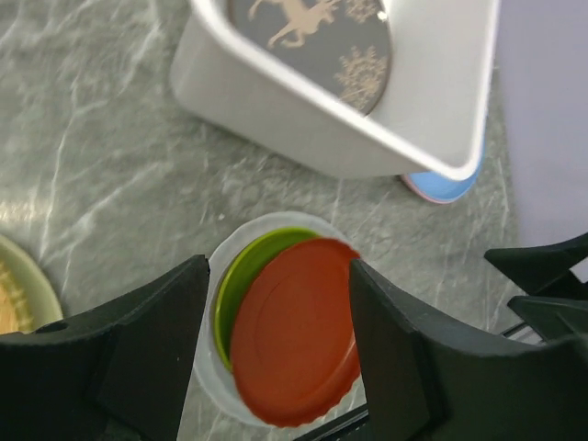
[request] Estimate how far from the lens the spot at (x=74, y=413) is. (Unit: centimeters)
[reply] approx. 6.4 cm
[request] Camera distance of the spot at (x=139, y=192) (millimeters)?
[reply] approx. 328 mm
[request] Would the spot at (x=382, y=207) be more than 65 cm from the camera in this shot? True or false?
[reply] false
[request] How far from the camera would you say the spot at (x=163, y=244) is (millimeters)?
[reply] approx. 336 mm
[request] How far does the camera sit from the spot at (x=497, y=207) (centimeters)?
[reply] approx. 64.8 cm
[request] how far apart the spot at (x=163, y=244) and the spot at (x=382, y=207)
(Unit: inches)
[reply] approx. 11.5 in
